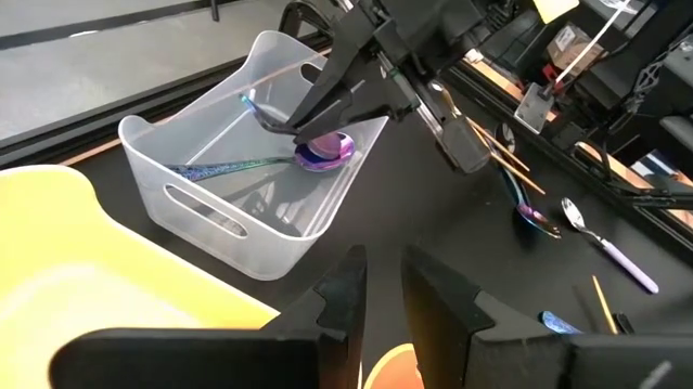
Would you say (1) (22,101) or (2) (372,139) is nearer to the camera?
(2) (372,139)

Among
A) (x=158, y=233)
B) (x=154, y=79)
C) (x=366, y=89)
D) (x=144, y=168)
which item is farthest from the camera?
(x=154, y=79)

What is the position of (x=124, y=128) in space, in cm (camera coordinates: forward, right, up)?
(20.3, -12.9, 3.8)

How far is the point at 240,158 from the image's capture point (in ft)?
1.070

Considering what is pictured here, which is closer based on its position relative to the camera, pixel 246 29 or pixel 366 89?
pixel 366 89

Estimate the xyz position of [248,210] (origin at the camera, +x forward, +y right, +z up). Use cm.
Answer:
(29.6, -8.2, -1.4)

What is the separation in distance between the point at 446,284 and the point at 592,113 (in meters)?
0.576

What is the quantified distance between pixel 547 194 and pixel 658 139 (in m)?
0.509

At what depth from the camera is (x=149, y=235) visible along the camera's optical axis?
0.254 m

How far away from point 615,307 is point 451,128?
1.184ft

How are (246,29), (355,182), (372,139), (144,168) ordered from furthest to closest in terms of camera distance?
1. (246,29)
2. (355,182)
3. (372,139)
4. (144,168)

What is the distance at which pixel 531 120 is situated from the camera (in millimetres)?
580

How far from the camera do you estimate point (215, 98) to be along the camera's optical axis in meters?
0.293

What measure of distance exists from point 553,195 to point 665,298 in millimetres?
188

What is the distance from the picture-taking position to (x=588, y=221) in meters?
0.492

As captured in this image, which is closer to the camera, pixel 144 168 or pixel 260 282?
pixel 144 168

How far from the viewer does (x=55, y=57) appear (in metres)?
1.338

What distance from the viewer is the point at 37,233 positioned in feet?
0.622

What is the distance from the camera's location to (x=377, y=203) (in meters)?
0.360

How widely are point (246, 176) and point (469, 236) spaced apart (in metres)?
0.241

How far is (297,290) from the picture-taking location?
0.272 m

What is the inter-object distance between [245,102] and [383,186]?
6.48 inches

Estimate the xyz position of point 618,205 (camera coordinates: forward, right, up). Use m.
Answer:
(0.544, 0.429, -0.017)
